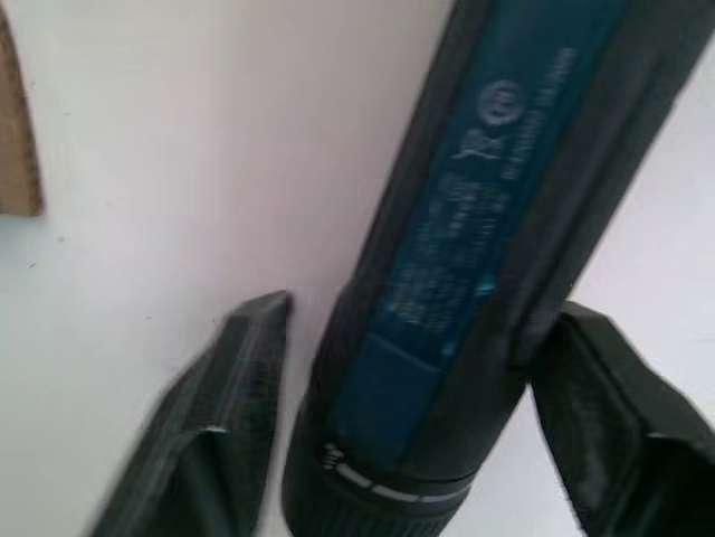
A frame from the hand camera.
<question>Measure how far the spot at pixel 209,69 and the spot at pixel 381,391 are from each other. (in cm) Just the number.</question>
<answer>7.5</answer>
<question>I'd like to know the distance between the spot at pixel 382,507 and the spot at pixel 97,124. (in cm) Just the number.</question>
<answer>10.5</answer>
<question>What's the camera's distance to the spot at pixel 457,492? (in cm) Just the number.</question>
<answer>8.7</answer>
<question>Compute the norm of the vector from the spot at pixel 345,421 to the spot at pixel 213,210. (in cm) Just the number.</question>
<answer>5.8</answer>
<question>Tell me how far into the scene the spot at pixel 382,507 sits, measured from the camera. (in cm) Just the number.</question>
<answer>8.4</answer>
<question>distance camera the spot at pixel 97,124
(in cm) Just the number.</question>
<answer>10.2</answer>
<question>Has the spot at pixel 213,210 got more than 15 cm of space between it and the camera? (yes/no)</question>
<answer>No</answer>
